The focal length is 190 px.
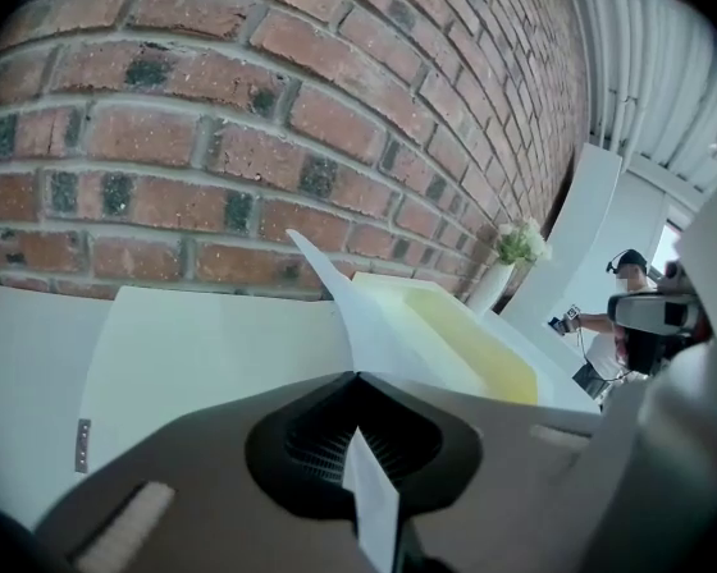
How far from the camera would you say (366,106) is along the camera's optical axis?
163mm

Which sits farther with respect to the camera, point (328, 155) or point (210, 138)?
point (328, 155)

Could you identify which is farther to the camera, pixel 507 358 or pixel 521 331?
pixel 521 331

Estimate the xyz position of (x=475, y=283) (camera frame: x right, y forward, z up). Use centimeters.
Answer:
(43.0, 64.4, 1.0)

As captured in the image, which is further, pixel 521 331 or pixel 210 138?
pixel 521 331

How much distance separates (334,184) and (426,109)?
0.169 metres

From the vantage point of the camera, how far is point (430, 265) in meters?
0.404

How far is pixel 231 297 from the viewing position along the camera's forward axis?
20.9 centimetres

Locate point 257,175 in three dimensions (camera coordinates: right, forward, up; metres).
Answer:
(-0.097, 0.158, 0.106)

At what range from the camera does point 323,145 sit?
170 mm

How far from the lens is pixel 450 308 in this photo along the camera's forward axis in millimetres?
354

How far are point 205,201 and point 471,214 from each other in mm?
471

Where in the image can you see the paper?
(345, 307)

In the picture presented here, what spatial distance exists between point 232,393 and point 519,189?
0.782 metres

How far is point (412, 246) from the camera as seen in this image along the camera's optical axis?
33.5 cm

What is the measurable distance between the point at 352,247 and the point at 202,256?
0.185m

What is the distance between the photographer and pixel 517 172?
1.295 feet

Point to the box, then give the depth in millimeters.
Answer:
(467,348), 314 millimeters

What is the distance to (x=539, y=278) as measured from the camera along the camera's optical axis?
2.980 feet
